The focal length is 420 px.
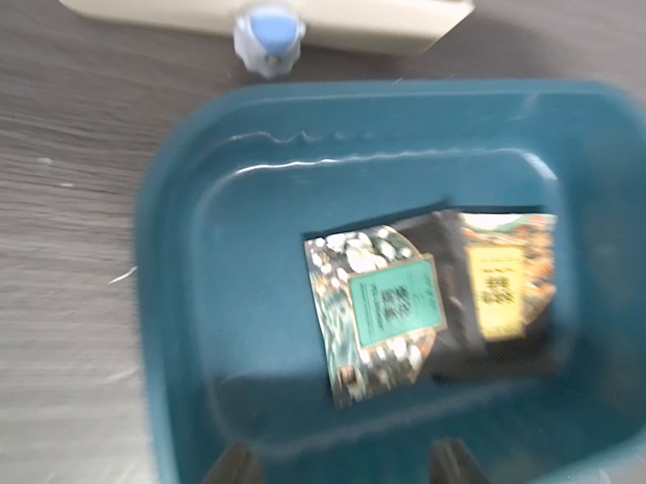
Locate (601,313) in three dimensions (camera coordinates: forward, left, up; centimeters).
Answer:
(23.9, -16.3, -3.9)

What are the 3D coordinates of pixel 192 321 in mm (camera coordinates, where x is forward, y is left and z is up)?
(194, 60, -34)

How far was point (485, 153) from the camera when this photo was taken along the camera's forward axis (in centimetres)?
24.1

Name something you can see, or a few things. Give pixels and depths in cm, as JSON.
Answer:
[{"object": "storage box", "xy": [181, 260], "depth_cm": 19.2}]

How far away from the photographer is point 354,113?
17.4 cm

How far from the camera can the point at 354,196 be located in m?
0.22

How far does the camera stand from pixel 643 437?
19.5 centimetres

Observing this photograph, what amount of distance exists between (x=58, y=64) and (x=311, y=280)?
0.15 metres

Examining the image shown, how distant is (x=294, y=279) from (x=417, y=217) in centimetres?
7.4

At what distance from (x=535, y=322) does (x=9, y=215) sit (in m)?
0.28

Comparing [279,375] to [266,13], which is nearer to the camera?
[266,13]

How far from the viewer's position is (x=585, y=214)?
0.24 metres

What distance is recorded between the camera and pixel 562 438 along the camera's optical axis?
20.0cm

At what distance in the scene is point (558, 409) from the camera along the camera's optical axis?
0.721 ft

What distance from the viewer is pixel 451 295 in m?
0.23

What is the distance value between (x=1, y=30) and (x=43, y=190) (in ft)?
0.22

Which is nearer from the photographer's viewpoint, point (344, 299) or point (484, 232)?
point (344, 299)
